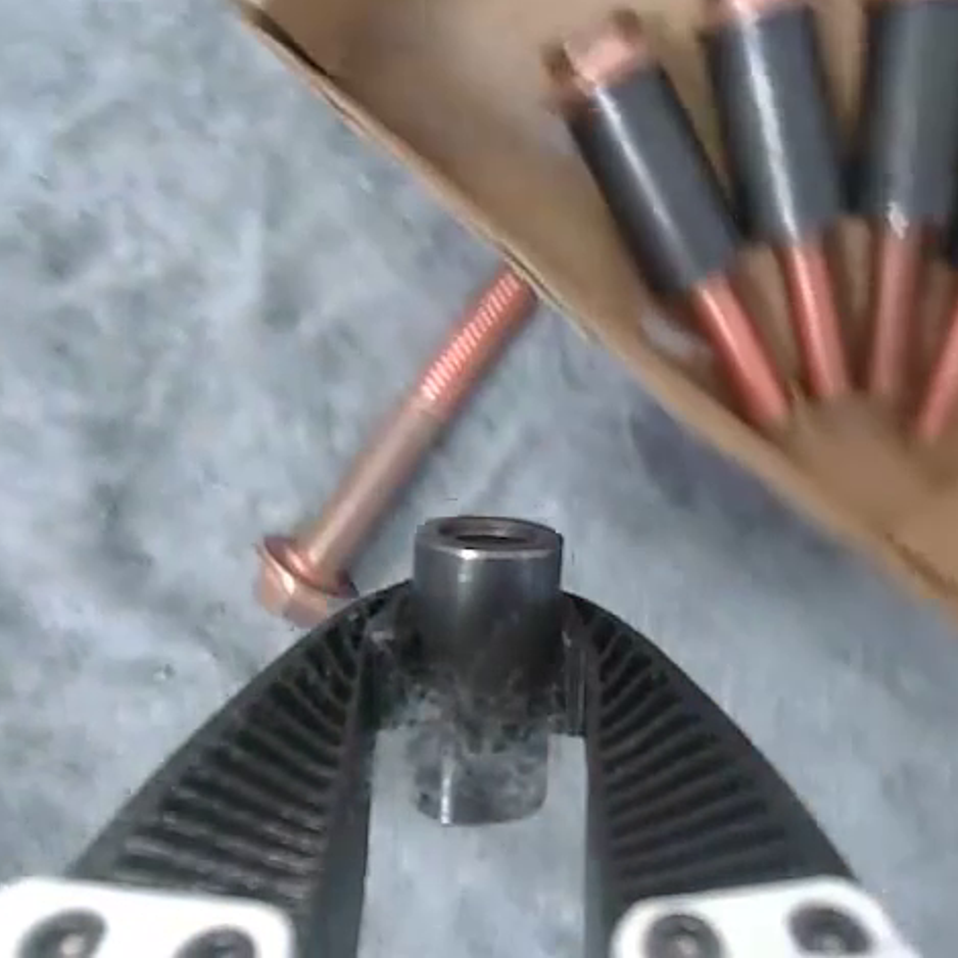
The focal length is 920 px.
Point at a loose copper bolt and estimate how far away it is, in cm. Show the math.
Pixel: (407, 446)
Edges: (271, 610), (536, 305)
Size in the image = sqrt((536 - 271)^2 + (610 - 305)^2) = 404 px
Actual size: about 7.7 cm
Depth = focal length * actual size / size in the image = 920 * 7.7 / 404 = 17.5 cm
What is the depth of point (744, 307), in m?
0.162
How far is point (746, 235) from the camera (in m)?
0.160
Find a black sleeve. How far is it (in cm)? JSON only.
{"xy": [481, 681], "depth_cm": 11.0}
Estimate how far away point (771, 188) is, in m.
0.153
